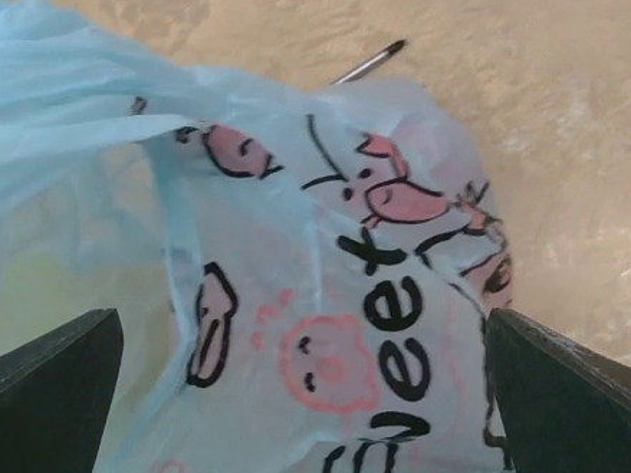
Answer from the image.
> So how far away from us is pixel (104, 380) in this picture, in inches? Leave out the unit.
5.3
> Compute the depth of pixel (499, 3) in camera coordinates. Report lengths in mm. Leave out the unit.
385
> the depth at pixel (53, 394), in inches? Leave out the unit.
4.2
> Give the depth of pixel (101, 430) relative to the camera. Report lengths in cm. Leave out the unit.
13.2
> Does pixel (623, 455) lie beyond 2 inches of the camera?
Yep.
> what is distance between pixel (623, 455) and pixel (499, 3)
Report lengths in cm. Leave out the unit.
35.5
